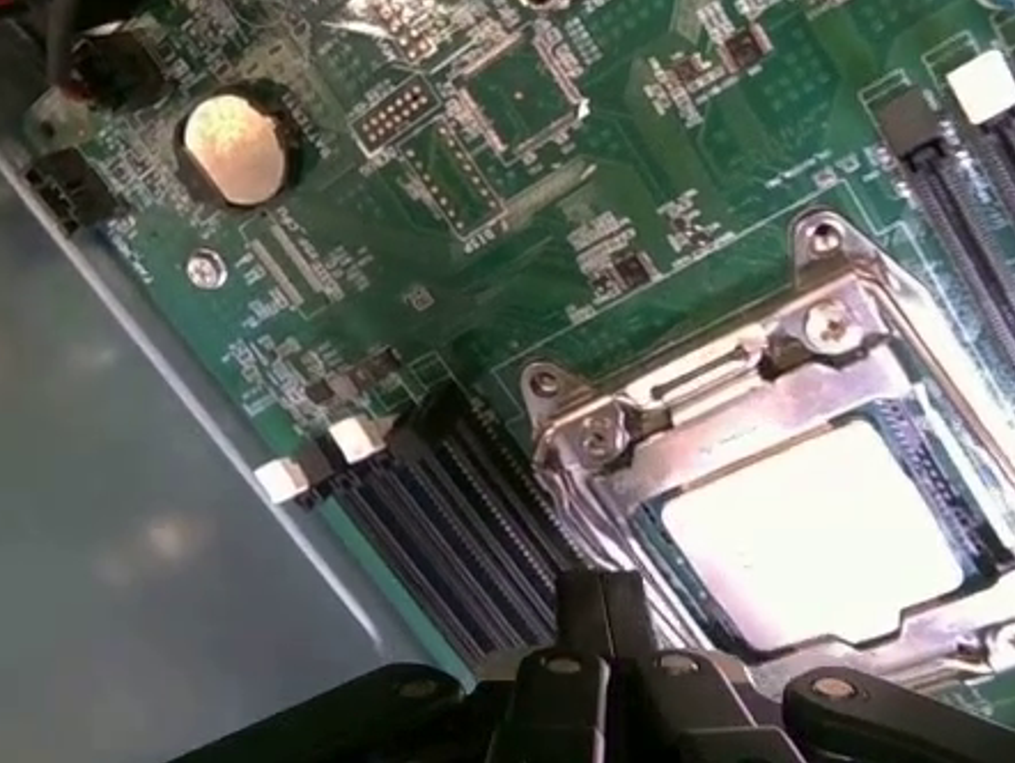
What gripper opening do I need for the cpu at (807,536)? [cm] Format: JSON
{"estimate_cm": 4.2}

